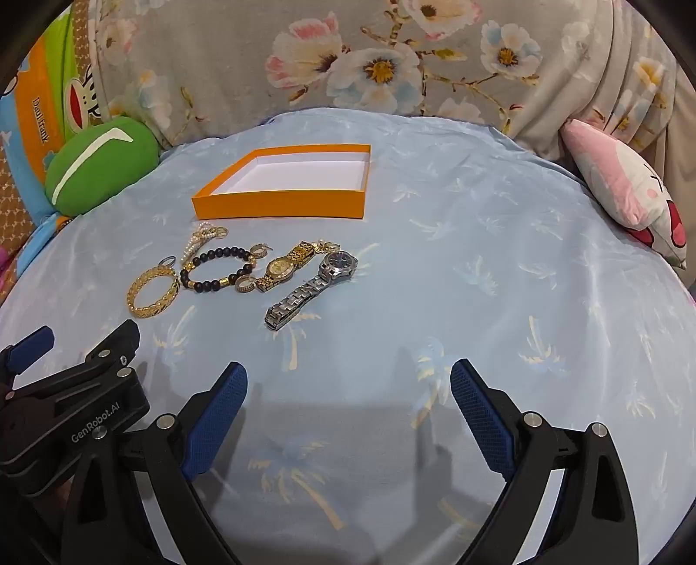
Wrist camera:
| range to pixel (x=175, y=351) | 15.8cm |
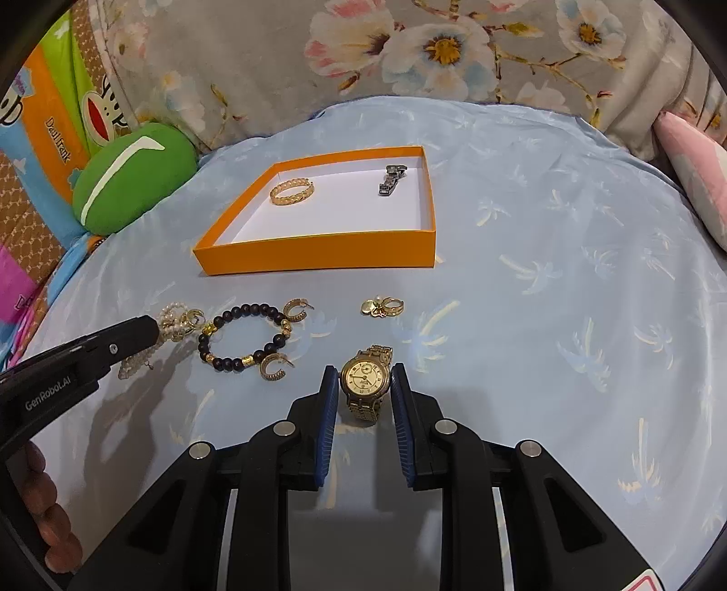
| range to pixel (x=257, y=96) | 44.7cm |
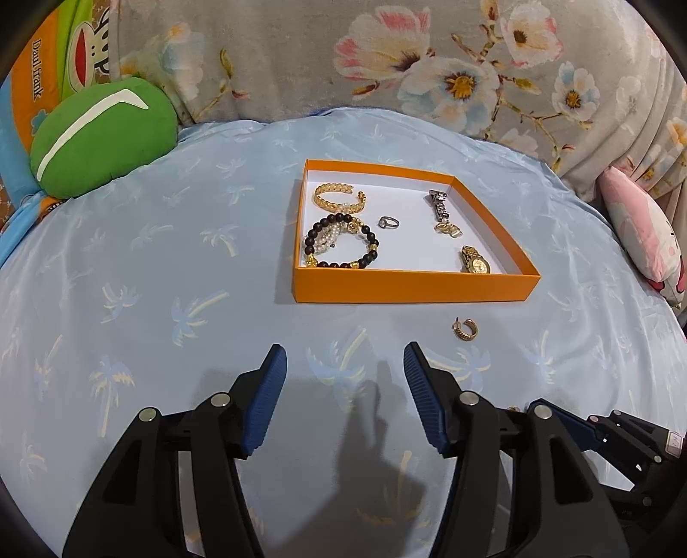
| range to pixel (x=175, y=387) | 12.1cm |
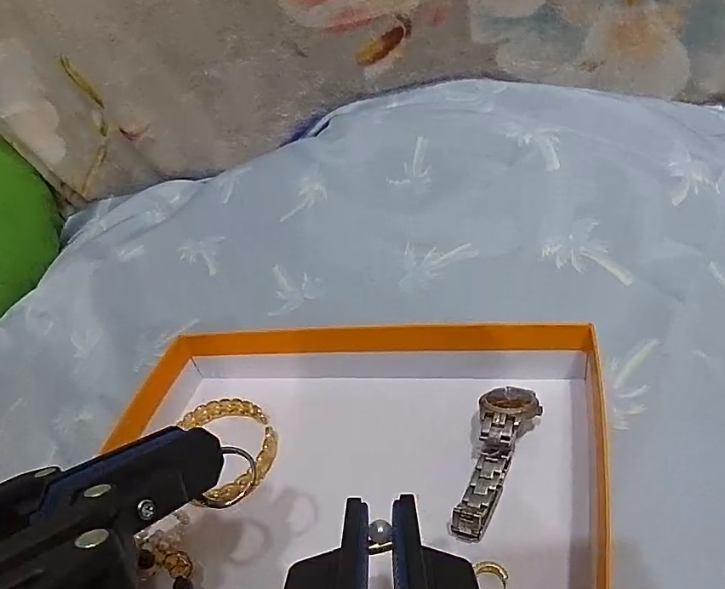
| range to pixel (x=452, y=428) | 21.3cm |
